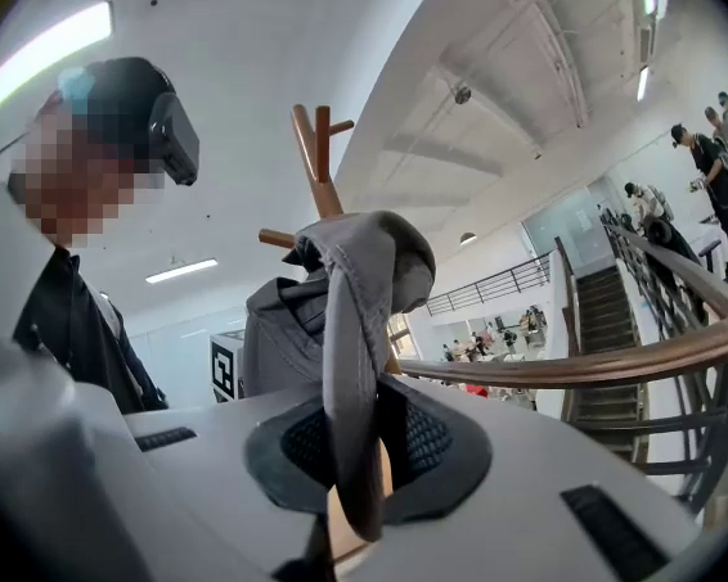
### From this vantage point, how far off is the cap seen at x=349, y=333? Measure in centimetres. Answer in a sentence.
The cap seen at x=349, y=333 appears at a camera distance of 8.6 cm.

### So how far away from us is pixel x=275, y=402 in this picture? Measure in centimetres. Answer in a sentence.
In camera coordinates, pixel x=275, y=402 has a depth of 7.5 cm.

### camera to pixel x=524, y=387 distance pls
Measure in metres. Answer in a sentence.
Measured from the camera, pixel x=524, y=387 is 0.365 m away.

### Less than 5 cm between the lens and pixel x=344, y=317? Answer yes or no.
no

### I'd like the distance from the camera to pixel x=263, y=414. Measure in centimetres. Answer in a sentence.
In camera coordinates, pixel x=263, y=414 has a depth of 6.6 cm.

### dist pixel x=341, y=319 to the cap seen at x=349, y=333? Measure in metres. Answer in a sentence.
From pixel x=341, y=319 to the cap seen at x=349, y=333 it is 0.007 m.

